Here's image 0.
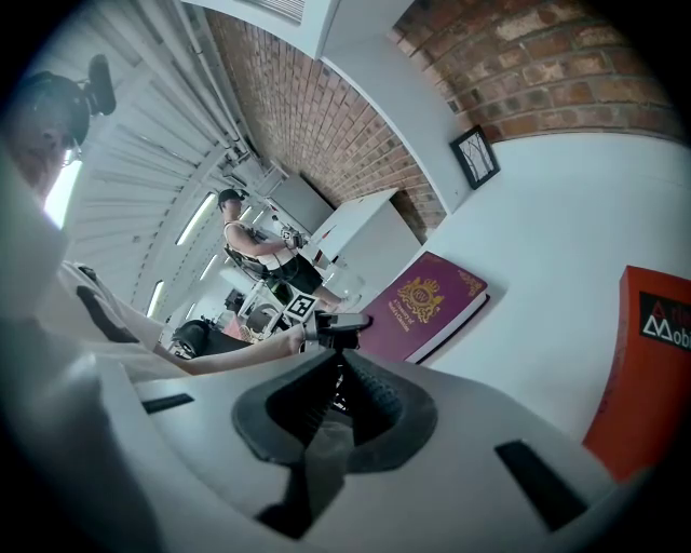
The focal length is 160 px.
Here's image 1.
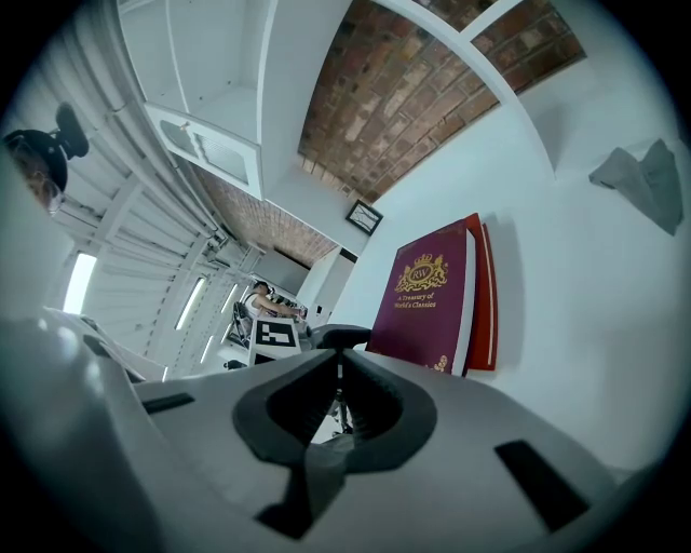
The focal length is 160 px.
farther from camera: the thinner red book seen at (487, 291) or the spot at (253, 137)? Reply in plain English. Between the thinner red book seen at (487, 291) and the spot at (253, 137), the one lying at greater depth is the spot at (253, 137).
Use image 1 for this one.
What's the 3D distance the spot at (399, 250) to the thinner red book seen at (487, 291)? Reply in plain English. In the real scene, the spot at (399, 250) and the thinner red book seen at (487, 291) are separated by 17.6cm, point to point.
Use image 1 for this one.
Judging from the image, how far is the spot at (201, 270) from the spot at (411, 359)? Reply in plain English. The actual distance between the spot at (201, 270) and the spot at (411, 359) is close to 427.8cm.
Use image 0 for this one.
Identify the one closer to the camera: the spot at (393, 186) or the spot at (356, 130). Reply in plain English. Of the two, the spot at (393, 186) and the spot at (356, 130), the one nearest the camera is the spot at (356, 130).
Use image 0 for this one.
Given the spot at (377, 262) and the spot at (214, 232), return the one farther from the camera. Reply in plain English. Checking the spot at (377, 262) against the spot at (214, 232), the farther from the camera turns out to be the spot at (214, 232).
